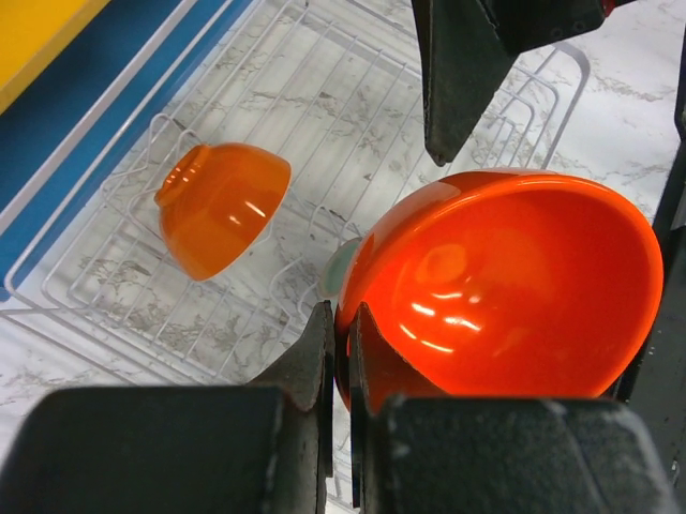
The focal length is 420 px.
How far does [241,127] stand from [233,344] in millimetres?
212

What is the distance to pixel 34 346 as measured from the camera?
1.143 ft

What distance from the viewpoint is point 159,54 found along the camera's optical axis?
40.6 cm

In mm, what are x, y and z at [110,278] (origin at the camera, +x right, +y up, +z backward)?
(-211, -18, -369)

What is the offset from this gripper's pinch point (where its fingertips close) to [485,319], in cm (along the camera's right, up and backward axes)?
(6.0, -0.8, -3.2)

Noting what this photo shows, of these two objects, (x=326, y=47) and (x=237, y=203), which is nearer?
(x=237, y=203)

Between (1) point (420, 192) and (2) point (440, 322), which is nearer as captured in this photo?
(1) point (420, 192)

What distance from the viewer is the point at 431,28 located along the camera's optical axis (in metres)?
0.166

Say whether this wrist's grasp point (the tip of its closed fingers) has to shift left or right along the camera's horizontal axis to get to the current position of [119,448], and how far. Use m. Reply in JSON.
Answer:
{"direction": "left", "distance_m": 0.016}

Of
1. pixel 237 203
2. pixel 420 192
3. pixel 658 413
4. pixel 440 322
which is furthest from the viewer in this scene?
pixel 658 413

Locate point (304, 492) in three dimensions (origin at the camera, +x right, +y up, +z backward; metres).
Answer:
(-0.006, -0.032, -0.058)

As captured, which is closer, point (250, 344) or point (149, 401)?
point (149, 401)

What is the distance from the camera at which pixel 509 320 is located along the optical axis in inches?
7.04

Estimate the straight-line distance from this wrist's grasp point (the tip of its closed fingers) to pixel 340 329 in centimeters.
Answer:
3.6

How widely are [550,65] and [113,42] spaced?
47.5 centimetres

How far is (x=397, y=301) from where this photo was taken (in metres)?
0.172

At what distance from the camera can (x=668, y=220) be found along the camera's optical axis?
473 millimetres

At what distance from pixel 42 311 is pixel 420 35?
36.8 centimetres

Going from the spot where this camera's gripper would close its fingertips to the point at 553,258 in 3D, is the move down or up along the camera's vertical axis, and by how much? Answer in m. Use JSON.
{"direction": "up", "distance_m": 0.019}

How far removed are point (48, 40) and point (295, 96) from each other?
220mm

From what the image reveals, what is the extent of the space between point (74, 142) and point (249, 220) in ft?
0.425

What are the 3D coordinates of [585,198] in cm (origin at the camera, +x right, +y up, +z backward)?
(7.0, 1.8, -12.3)

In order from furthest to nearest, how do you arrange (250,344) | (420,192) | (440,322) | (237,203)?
(250,344)
(237,203)
(440,322)
(420,192)

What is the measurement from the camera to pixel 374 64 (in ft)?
1.498

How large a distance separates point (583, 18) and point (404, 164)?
0.265 m

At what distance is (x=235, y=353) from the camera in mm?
370

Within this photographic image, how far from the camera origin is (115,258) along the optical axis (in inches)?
14.69
